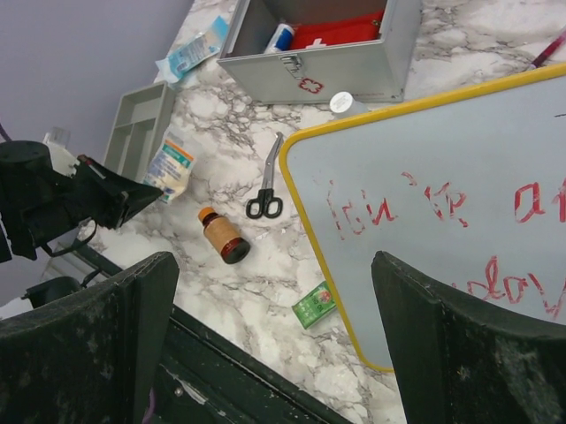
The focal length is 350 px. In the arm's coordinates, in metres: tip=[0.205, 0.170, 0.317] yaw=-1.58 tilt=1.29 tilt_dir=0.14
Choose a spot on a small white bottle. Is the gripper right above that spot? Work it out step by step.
Small white bottle: at (345, 106)
Spot straight below the gripper: (403, 318)
Offset right in the picture ≈ -0.016 m
Offset up in the picture ≈ 0.232 m
Picture right, in the arm's axes = (cos(yaw), sin(yaw)) = (cos(-1.58), sin(-1.58)) = (-0.009, -1.000)
Picture up, in the arm's axes = (-sin(yaw), cos(yaw)) = (1.000, -0.009)
Move = offset right * picture right + offset up * picture up = -0.016 * (-0.009, -1.000) + 0.232 * (1.000, -0.009) = (0.232, 0.014) m
New position = tip + move = (0.205, 0.170) + (0.232, 0.014) = (0.437, 0.184) m
Distance to move = sqrt(0.232^2 + 0.014^2) = 0.232 m
Lined up (within 0.02 m)? 0.232 >= 0.02, so no
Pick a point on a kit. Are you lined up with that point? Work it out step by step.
Kit: at (352, 46)
Spot straight below the gripper: (403, 318)
Offset right in the picture ≈ 0.005 m, ignoring height (the point only appears left of the landing spot because of the viewpoint)
Offset up in the picture ≈ 0.296 m
Picture right, in the arm's axes = (cos(yaw), sin(yaw)) = (cos(-1.58), sin(-1.58)) = (-0.009, -1.000)
Picture up, in the arm's axes = (-sin(yaw), cos(yaw)) = (1.000, -0.009)
Move = offset right * picture right + offset up * picture up = 0.005 * (-0.009, -1.000) + 0.296 * (1.000, -0.009) = (0.296, -0.008) m
New position = tip + move = (0.205, 0.170) + (0.296, -0.008) = (0.501, 0.162) m
Distance to move = sqrt(0.296^2 + (-0.008)^2) = 0.296 m
Lined up (within 0.02 m)? 0.296 >= 0.02, so no
